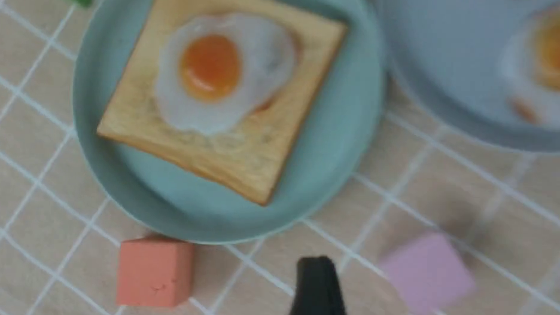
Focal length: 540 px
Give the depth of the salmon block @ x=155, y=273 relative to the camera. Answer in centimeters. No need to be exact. It's roughly 31 centimeters from the lens.
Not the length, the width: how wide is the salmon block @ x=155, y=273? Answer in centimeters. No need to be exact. roughly 5 centimeters
